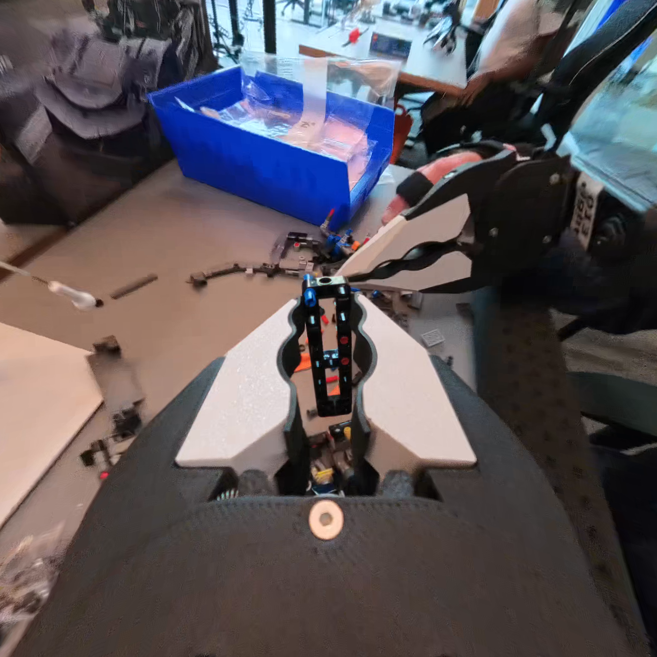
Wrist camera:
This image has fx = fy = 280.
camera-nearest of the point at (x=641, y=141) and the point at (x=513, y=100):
The point at (x=513, y=100).
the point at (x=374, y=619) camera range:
0.039 m.
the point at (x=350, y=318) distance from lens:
0.131 m.
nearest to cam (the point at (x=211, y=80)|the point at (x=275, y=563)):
The point at (x=275, y=563).
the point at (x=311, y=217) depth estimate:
0.397 m.
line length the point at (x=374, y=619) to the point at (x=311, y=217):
0.412 m.
